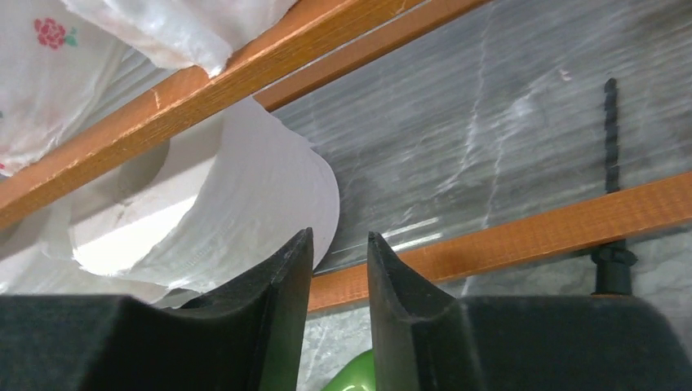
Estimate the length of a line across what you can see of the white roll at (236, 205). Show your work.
True span ≈ 12.5 cm
Opposite edges: (109, 275), (322, 159)
Span in the image = √((322 - 109)² + (275 - 159)²) = 243 px
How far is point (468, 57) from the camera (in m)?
0.245
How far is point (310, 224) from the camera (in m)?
0.205
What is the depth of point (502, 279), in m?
0.193
